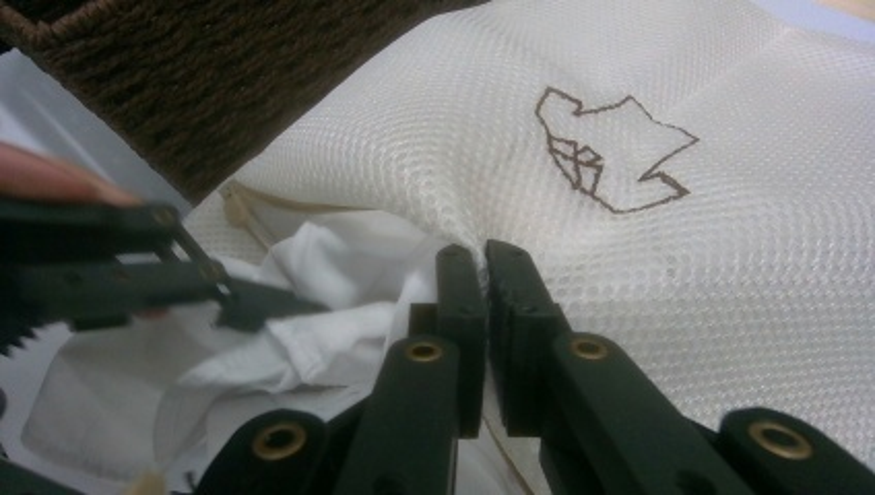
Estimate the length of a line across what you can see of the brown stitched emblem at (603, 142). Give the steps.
Real size ≈ 6.9 cm
Endpoints: (539, 103), (687, 194)
Apparent size = √((687 - 539)² + (194 - 103)²) = 174 px
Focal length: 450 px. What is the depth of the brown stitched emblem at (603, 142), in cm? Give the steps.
Distance = focal length · real size / apparent size = 450 · 6.9 / 174 = 17.8 cm
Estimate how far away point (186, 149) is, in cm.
20.0
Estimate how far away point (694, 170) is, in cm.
18.5
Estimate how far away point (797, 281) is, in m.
0.136
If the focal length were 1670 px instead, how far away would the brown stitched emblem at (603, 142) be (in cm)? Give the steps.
Distance = focal length · real size / apparent size = 1670 · 6.9 / 174 = 66.2 cm
